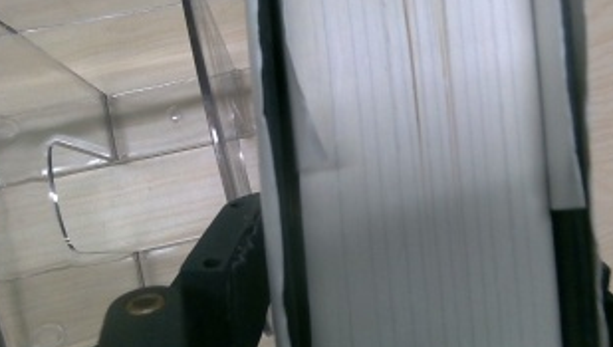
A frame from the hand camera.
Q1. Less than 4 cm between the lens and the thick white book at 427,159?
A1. no

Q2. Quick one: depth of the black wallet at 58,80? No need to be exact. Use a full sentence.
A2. This photo doesn't show any black wallet.

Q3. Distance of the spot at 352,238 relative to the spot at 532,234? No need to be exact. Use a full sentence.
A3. Taking depth into account, the spot at 532,234 and the spot at 352,238 are 3 cm apart.

